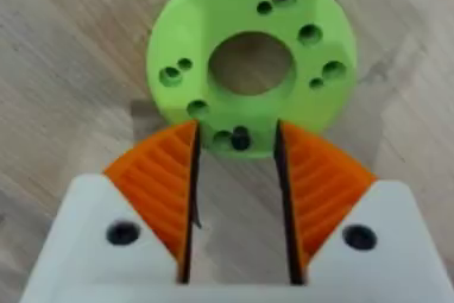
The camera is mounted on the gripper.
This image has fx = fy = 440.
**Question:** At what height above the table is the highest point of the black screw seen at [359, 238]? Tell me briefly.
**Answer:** The top of the black screw seen at [359, 238] is 12 cm above the table.

